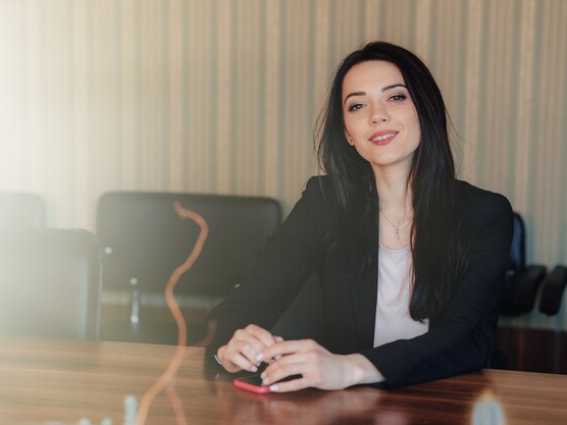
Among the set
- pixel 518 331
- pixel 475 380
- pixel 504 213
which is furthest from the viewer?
pixel 518 331

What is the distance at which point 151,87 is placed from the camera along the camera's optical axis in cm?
422

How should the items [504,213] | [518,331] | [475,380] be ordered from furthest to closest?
1. [518,331]
2. [504,213]
3. [475,380]

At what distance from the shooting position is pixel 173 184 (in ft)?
13.9

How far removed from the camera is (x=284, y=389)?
61.1 inches

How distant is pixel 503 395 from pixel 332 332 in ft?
2.41

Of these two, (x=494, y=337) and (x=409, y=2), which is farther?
(x=409, y=2)

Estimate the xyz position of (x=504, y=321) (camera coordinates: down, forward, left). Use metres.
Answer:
(0.51, 3.94, -1.04)

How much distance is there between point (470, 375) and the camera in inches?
67.6

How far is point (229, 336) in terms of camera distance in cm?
189

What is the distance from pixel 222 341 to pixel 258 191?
2367 mm

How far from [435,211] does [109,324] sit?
6.80 feet

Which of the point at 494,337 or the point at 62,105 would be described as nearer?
the point at 494,337

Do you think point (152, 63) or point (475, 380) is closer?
point (475, 380)

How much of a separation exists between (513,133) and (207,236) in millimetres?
1511

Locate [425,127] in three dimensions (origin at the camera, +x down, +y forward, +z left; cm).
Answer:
(-23, 223, -38)

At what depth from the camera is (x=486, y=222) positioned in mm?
2084

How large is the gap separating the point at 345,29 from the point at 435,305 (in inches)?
88.0

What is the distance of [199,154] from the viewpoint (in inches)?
165

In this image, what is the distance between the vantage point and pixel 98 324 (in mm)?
2121

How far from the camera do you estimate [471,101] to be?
394 centimetres

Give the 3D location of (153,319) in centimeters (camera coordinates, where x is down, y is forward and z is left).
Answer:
(51, 402, 62)

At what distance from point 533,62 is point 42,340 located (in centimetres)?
278
